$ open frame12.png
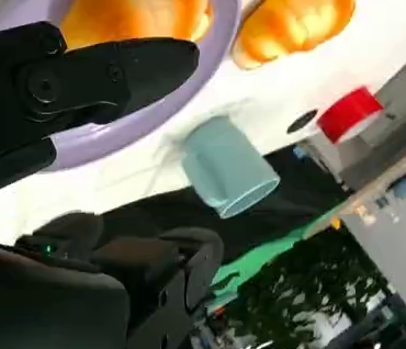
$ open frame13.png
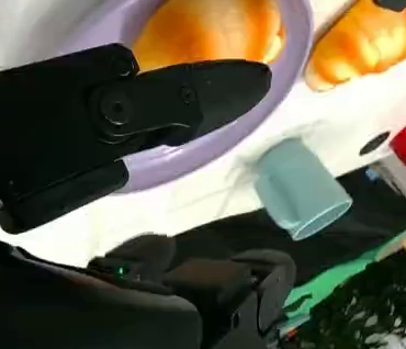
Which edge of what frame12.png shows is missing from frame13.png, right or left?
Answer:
Right
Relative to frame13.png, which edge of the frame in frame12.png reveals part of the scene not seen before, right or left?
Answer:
Right
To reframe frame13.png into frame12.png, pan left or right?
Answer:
Right
